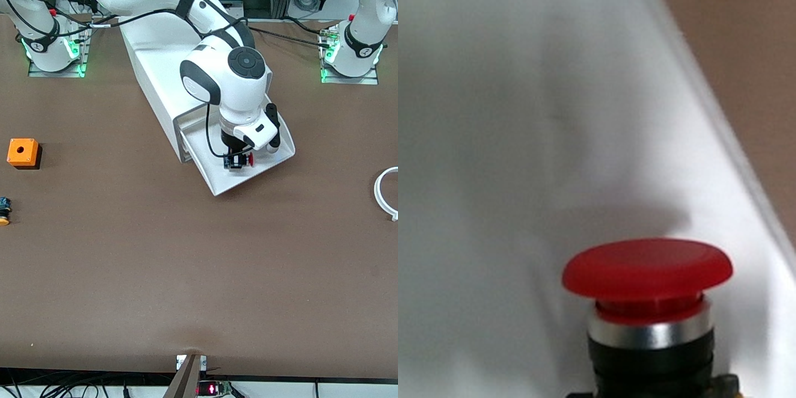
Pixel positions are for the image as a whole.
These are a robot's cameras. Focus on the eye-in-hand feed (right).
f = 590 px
Q: Estimate depth: the surface at (641,222). [cm]
A: 17.1 cm.
Q: How far off is the red-capped button @ (647,293) from whoever took this picture, in cm?
A: 13.0 cm.
Q: What distance separates the red-capped button @ (647,293) from the surface at (433,184), in cm?
A: 7.6 cm.
Q: From where the camera is, is the surface at (591,331) the more distant one compared to the surface at (433,184)?
A: No.
Q: Check the photo: how much farther is the surface at (744,229) than the surface at (677,298), in cm?
A: 3.4 cm.
